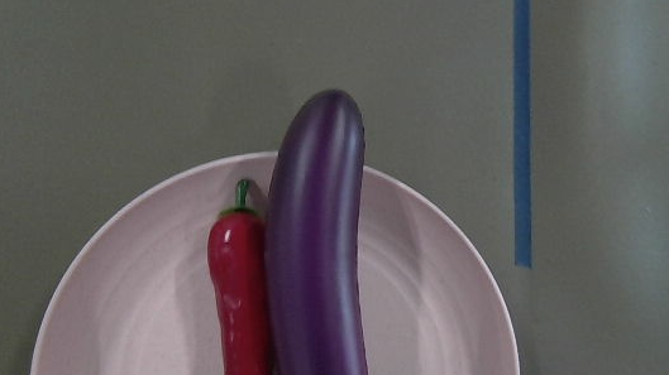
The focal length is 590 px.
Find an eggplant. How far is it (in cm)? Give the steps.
Position in the image: (315, 190)
Edge pixels: (271, 327), (361, 320)
Span in pixels = √((361 - 271)² + (327 - 320)²) = 90 px
Physical span ≈ 4.0 cm
Distance = focal length × physical span / span in pixels = 590 × 4.0 / 90 = 26.2 cm
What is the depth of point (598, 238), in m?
0.348
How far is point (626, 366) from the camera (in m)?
0.335
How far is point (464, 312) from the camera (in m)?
0.309
